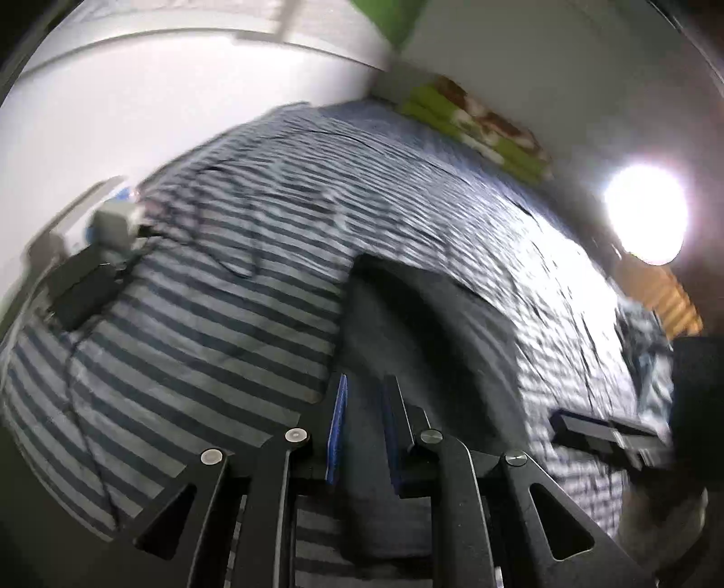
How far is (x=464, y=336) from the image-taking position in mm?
259

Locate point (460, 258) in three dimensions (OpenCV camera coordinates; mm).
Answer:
(135, -71, 374)

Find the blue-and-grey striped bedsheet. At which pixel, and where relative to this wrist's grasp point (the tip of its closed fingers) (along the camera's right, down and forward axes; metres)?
[217, 317], offset (-0.115, -0.028, 0.069)

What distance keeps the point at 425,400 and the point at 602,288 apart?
0.83m

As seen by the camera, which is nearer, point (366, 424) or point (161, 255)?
point (366, 424)

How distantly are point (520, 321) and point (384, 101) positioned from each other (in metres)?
1.51

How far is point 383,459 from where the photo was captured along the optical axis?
0.565ft

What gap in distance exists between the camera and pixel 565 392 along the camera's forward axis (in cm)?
29.1

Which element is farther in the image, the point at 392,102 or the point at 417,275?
the point at 392,102

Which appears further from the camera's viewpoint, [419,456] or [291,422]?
[291,422]

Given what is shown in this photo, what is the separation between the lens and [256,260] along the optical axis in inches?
9.80

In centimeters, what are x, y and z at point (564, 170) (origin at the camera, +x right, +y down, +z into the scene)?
(134.5, -92.5, 135.2)

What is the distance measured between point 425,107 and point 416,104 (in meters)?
0.04

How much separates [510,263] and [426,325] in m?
0.28

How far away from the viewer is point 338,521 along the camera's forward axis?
140 mm

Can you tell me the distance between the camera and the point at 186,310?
0.19 m

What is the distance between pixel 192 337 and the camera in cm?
18.1

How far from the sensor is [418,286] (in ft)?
0.92

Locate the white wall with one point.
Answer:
(136,104)
